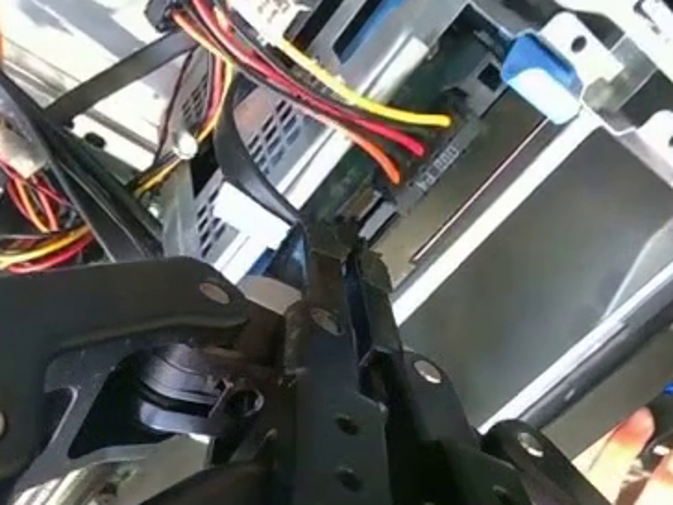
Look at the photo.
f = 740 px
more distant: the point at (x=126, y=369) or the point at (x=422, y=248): The point at (x=422, y=248).
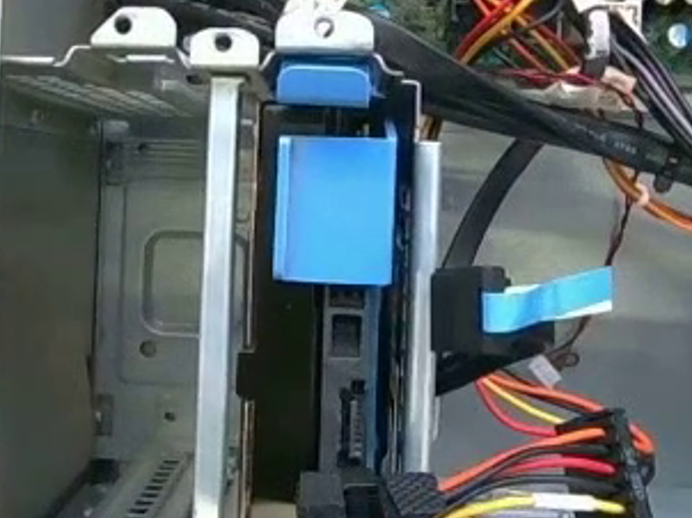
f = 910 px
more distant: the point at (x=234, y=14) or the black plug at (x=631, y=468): The point at (x=234, y=14).
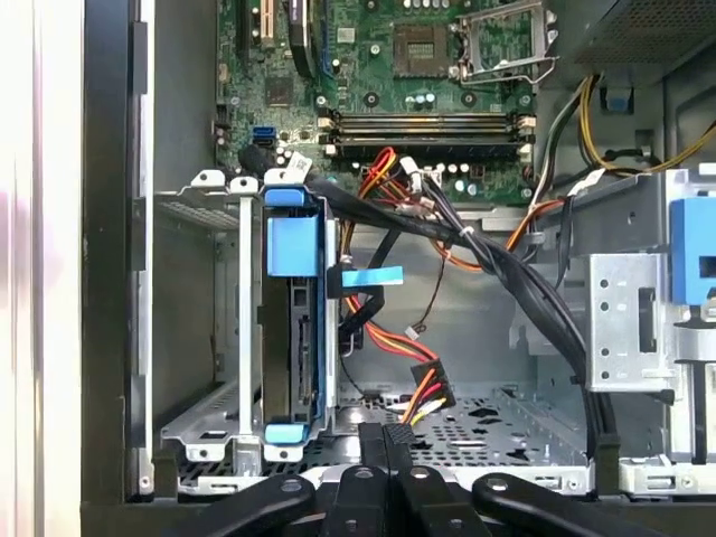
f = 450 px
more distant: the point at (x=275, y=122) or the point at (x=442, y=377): The point at (x=275, y=122).
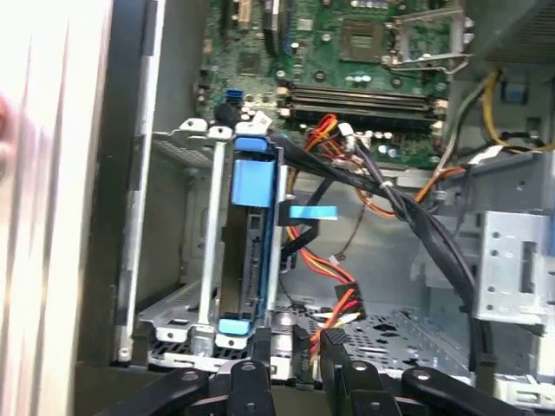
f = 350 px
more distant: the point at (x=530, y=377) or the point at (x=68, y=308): The point at (x=68, y=308).
